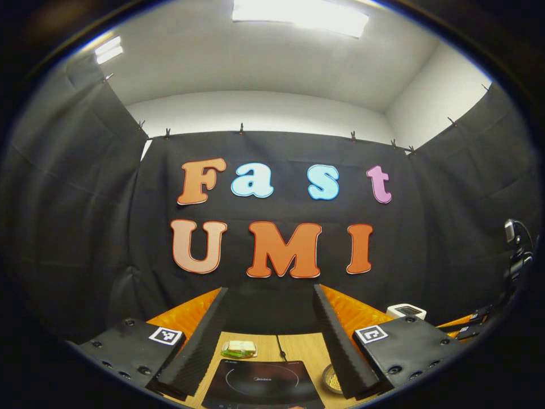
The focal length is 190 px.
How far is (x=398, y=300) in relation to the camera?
0.689 meters

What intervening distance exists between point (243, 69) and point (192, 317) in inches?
106.95

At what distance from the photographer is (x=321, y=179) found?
95.4cm

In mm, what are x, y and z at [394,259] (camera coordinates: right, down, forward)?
(667, 335, 779)

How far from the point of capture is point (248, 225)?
33.67 inches

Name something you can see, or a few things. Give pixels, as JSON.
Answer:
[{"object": "wooden table", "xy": [301, 349]}, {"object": "black induction cooktop", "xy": [261, 386]}, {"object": "small sandwich plate", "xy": [238, 349]}, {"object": "pot", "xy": [332, 380]}]

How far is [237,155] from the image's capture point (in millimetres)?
1022

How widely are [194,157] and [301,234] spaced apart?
2.645ft

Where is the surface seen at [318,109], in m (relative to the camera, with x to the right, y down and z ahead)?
(0.686, -1.565, 2.243)

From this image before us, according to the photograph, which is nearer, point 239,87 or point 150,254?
point 150,254

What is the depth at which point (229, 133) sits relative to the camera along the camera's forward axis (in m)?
1.081

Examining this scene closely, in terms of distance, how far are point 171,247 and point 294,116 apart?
2288 millimetres

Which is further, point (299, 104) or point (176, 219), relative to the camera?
point (299, 104)

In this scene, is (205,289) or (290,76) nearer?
(205,289)

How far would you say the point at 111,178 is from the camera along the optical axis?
67.1cm

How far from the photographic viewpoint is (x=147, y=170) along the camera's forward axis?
0.926m

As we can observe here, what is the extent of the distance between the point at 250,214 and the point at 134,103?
318.4 centimetres

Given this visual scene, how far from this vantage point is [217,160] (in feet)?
3.195
